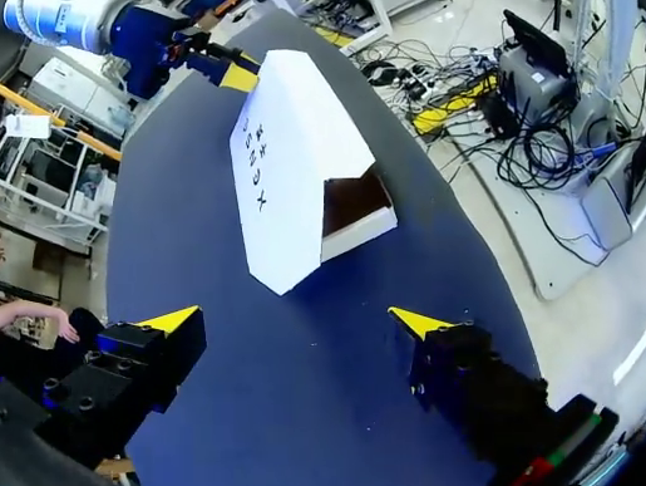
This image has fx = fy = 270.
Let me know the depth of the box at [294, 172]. About 18.2 cm from the camera.
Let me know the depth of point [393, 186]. About 25.2 cm from the camera.
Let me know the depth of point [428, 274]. About 22.0 cm from the camera.
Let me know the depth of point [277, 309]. About 27.3 cm from the camera.
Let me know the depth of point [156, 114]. About 59.5 cm from the camera.
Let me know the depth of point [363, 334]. About 23.0 cm from the camera.
